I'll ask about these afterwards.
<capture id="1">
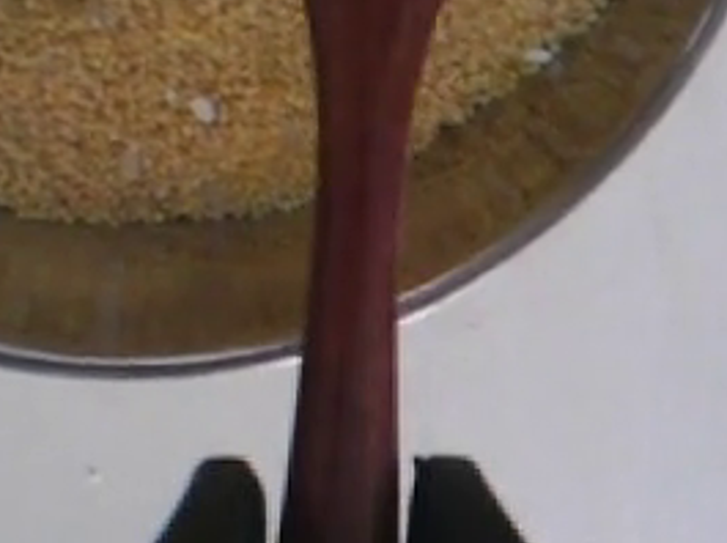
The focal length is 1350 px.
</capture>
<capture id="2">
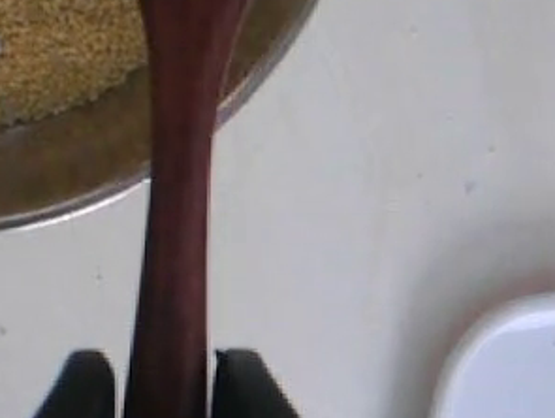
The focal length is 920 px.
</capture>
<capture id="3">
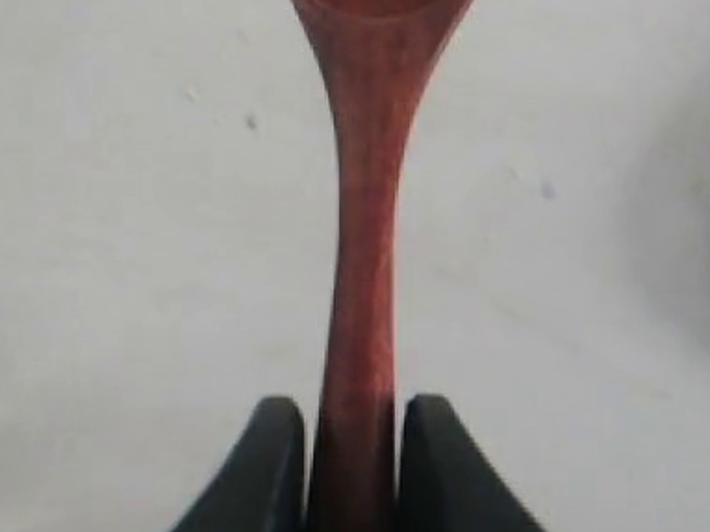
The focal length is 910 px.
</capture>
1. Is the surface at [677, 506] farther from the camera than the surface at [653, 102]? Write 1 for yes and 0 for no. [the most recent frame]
0
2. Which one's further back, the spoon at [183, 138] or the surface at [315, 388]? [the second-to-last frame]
surface at [315, 388]
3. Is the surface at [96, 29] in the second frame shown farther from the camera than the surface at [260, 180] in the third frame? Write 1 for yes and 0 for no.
0
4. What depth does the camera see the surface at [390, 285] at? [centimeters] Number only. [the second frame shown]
30.7
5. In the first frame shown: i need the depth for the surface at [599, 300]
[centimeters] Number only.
25.3
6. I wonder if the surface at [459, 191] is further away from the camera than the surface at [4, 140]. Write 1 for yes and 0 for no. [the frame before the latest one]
1
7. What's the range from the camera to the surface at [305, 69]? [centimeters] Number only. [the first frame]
17.8
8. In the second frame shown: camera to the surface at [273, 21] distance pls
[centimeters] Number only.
17.4
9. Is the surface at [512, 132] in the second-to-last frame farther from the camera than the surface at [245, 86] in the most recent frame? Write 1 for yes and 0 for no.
1
